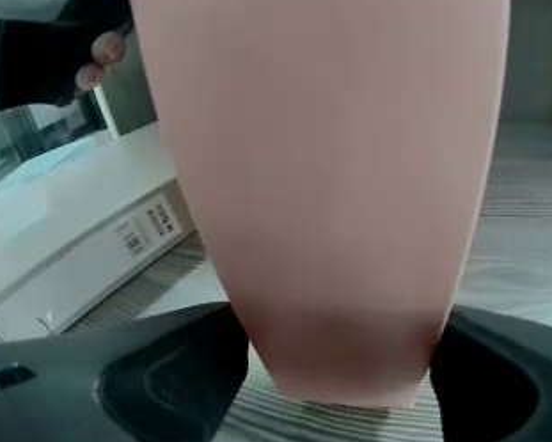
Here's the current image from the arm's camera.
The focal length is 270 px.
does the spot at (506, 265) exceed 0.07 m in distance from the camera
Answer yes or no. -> yes
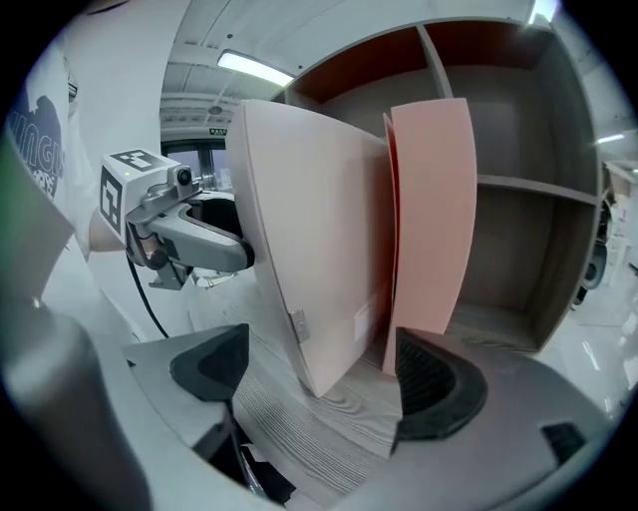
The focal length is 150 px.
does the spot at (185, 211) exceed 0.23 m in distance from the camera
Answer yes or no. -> no
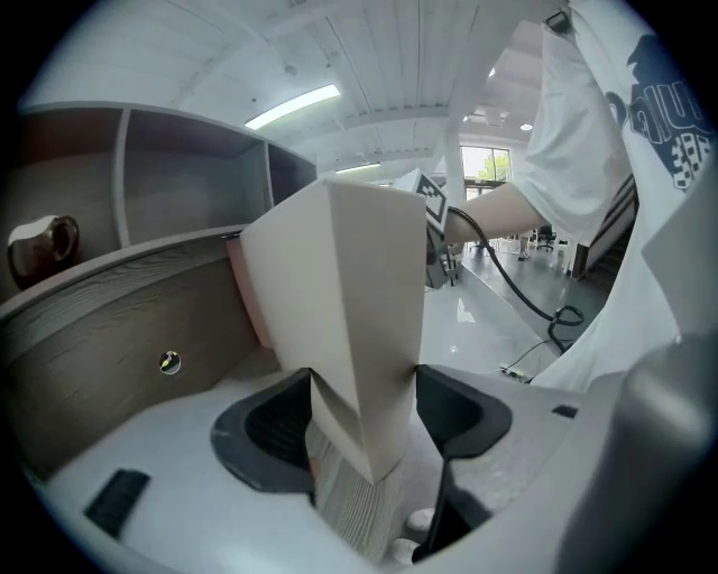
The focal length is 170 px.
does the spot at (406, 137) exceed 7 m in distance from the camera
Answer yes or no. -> no
